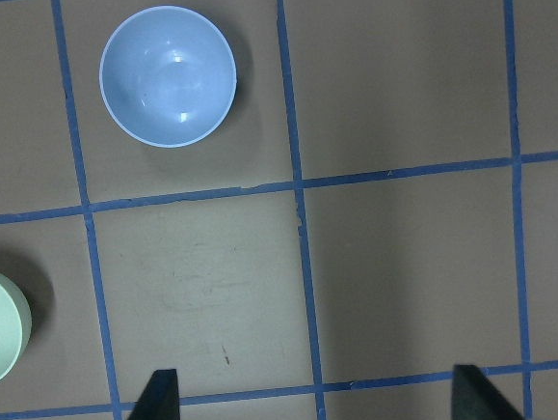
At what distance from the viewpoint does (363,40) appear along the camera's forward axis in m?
0.49

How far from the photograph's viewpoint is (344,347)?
1.694ft

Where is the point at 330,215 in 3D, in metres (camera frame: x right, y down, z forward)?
(0.057, 0.007, 0.504)

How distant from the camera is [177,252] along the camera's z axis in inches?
20.12

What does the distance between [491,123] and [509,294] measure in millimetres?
194

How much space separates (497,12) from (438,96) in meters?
0.11

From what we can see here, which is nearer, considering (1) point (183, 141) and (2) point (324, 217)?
(1) point (183, 141)

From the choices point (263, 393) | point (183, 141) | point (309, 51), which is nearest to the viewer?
point (183, 141)

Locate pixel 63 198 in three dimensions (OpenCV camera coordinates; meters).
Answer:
(-0.246, -0.013, 0.508)

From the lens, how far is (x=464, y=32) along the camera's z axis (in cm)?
48.3

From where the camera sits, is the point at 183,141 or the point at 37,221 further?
the point at 37,221

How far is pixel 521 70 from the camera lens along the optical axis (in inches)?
19.08

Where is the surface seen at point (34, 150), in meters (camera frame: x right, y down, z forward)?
(-0.276, -0.067, 0.504)

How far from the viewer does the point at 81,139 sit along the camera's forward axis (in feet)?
1.65

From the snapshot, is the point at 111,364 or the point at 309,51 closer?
the point at 309,51

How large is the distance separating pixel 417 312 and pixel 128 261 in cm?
33.7

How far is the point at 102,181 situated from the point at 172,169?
0.267ft

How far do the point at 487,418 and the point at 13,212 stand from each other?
21.08 inches

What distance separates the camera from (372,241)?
0.51m

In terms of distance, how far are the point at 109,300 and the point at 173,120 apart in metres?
0.22

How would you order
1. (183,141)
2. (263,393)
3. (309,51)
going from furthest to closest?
1. (263,393)
2. (309,51)
3. (183,141)

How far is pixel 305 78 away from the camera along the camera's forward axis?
491 mm

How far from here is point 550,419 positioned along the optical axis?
51.8 cm
